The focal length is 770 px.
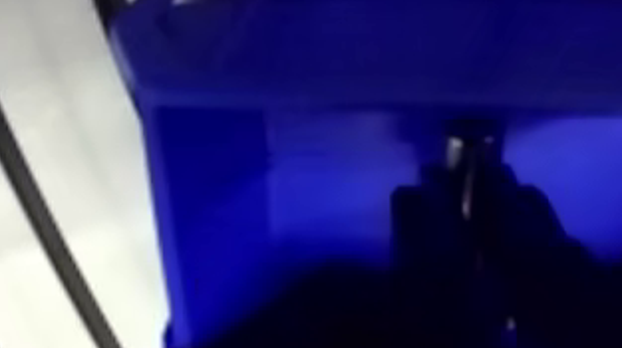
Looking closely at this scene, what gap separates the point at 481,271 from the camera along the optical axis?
15.0 cm

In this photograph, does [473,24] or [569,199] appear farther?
[569,199]

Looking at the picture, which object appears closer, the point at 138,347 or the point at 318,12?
the point at 318,12

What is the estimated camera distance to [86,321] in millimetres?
246

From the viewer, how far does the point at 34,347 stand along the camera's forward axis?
0.252 metres

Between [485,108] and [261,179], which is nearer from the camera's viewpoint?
[485,108]

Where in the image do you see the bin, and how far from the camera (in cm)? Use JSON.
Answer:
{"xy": [525, 66], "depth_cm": 12.5}

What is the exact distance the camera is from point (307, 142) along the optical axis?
0.669 ft

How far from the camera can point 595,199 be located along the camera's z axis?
0.203 m

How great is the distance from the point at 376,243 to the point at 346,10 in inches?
3.18

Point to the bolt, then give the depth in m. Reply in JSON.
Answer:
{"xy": [462, 160], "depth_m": 0.171}

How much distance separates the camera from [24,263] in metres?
0.234

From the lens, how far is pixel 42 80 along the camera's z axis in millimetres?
203

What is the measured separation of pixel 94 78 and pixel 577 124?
0.131 metres

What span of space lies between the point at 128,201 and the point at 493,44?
125 millimetres

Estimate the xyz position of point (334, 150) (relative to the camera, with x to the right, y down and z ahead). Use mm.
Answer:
(6, -6, 205)

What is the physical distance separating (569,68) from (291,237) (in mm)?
112

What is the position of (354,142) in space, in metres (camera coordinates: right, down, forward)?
(0.012, -0.008, 0.203)

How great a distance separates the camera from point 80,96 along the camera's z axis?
205 mm
